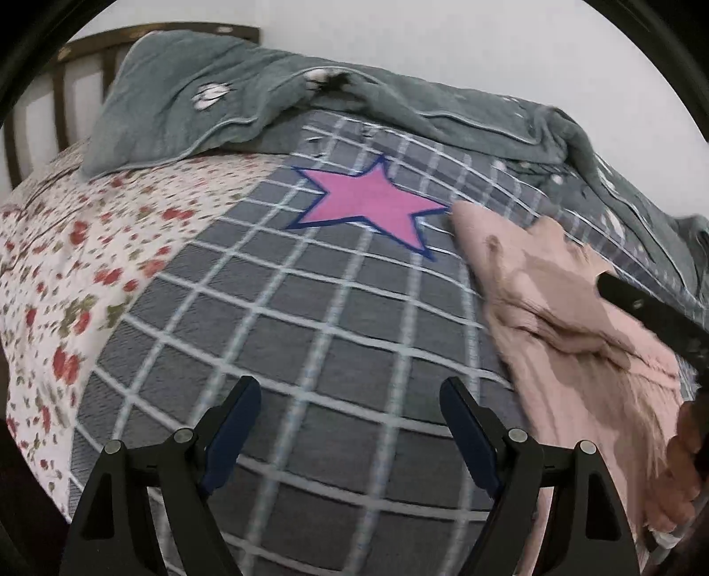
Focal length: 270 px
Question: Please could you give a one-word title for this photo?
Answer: Bedding

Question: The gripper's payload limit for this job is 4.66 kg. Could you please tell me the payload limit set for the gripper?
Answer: 4.66 kg

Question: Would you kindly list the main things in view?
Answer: A grid-patterned blanket, floral fabric, a grey-green cover, a pink garment, a pink star, a wooden headboard, black gripper fingers and part of a hand.

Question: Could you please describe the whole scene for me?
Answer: A bed is covered with a dark grey blanket with a white grid pattern, next to floral fabric with red flowers and a bunched grey-green cover. A pink garment lies on the right side of the bed, and a flat pink star with a blue outline appears on the grid blanket. Black gripper fingers are visible at the bottom, and part of a hand shows at the right edge.

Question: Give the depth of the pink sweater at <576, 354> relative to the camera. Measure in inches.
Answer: 6.1 inches

